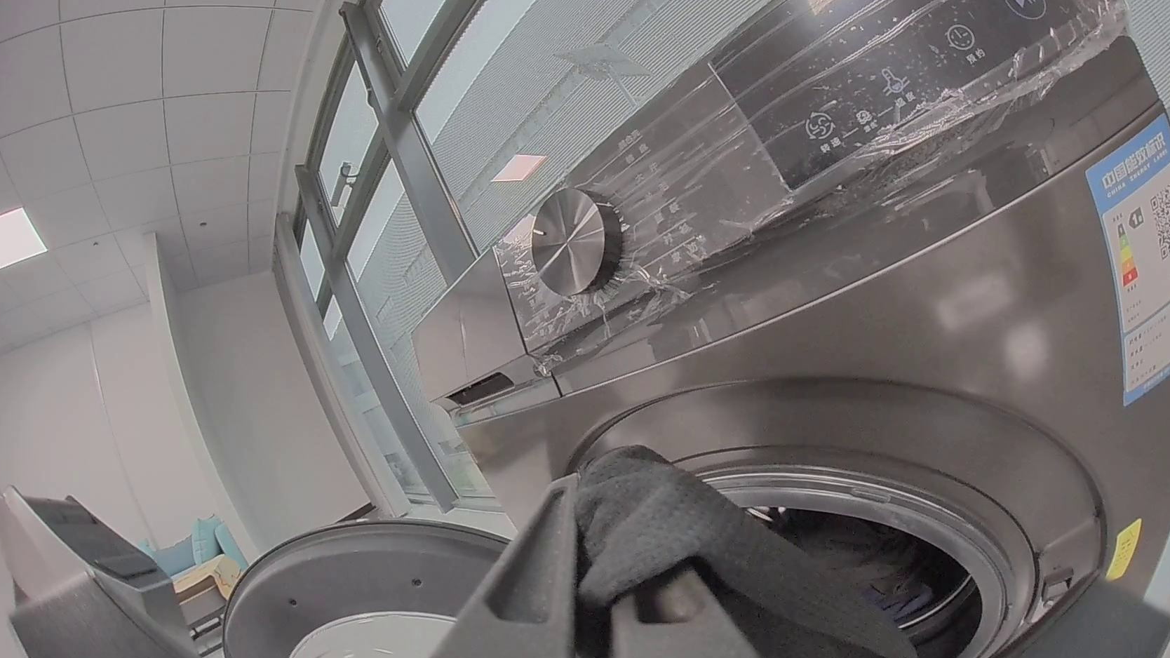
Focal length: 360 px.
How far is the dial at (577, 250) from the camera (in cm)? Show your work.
Real size ≈ 6.0 cm
Endpoints: (577, 186), (577, 294)
Apparent size = 294 − 186 = 108 px
Distance = focal length × real size ÷ apparent size = 360 × 6.0 ÷ 108 = 20.0 cm
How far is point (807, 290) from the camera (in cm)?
14.4
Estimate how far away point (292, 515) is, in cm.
242.6
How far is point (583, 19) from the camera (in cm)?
94.2
